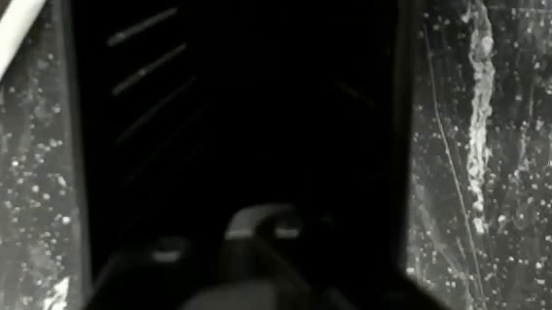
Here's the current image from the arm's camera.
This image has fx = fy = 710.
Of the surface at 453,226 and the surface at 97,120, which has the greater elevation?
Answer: The surface at 97,120 is higher.
